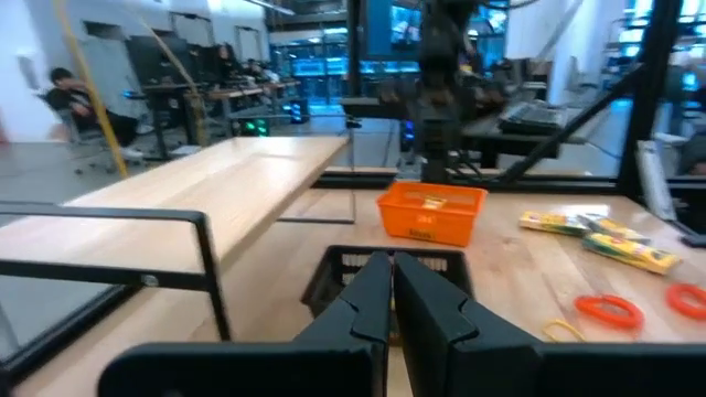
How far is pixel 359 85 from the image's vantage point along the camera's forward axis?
1237 millimetres

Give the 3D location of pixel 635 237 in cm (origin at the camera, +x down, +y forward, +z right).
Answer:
(4.9, 48.9, 38.7)

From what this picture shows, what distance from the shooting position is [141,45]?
3402mm

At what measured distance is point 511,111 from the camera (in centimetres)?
104.5

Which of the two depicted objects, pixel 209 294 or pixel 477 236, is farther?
pixel 477 236

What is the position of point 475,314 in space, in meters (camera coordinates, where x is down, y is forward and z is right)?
(0.021, 0.067, 0.023)

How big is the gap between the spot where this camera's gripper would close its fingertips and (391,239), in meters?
0.451

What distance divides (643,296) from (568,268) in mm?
80

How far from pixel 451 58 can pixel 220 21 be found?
4.288 metres

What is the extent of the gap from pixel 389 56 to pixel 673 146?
3.625 ft

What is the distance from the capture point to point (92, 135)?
3.519 m

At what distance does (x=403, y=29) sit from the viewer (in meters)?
1.180

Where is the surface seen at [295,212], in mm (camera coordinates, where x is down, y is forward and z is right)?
(19, 683, -116)

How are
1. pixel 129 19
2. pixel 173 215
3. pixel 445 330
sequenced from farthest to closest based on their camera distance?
pixel 129 19 > pixel 173 215 > pixel 445 330

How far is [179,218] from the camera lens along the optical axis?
0.623 ft

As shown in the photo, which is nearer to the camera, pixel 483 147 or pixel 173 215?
pixel 173 215

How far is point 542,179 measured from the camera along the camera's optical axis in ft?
2.497

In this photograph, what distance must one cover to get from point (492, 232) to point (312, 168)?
325 mm

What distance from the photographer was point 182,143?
145.16 inches

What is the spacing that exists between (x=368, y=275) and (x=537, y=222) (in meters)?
0.558

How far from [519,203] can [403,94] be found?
13.03 inches

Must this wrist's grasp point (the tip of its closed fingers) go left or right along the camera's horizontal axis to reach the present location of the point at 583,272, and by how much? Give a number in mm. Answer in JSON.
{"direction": "right", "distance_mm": 278}

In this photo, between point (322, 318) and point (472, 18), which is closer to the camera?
point (322, 318)

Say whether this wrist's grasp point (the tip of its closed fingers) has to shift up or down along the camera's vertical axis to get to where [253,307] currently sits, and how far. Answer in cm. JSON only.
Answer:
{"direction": "down", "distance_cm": 10.2}

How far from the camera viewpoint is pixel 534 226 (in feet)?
1.864

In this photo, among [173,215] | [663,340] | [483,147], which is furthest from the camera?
[483,147]

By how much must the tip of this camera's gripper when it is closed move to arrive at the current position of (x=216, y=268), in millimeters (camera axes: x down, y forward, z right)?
(19, 96, -90)
